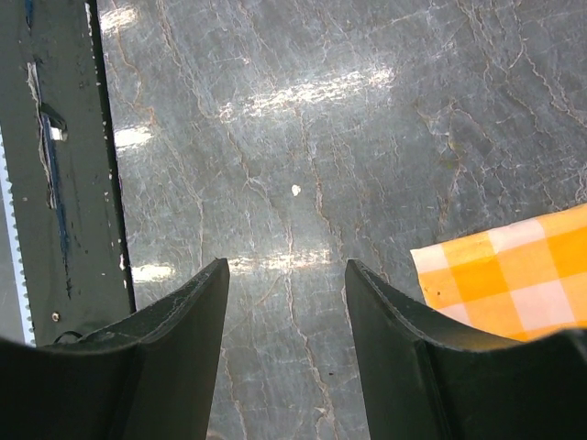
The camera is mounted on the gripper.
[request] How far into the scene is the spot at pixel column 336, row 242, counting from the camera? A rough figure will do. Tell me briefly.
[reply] 242 mm from the camera.
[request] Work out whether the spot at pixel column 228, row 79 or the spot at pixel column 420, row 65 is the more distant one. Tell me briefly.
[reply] The spot at pixel column 228, row 79, I'd say.
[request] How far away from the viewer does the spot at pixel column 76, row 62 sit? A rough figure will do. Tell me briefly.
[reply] I'd estimate 295 mm.
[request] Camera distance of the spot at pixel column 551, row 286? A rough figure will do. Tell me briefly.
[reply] 201 mm, roughly.
